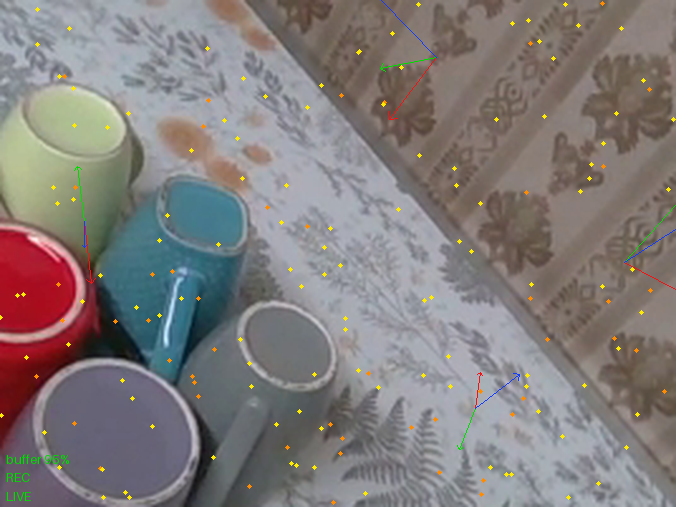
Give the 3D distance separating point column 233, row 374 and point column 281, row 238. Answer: 223 mm
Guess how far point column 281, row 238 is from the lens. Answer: 671 mm
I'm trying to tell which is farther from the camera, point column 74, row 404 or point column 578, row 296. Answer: Point column 578, row 296
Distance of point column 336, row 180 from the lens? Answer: 737 mm
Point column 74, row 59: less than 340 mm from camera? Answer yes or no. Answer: No
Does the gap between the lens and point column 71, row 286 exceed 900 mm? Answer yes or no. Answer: No
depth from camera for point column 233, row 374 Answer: 458 mm
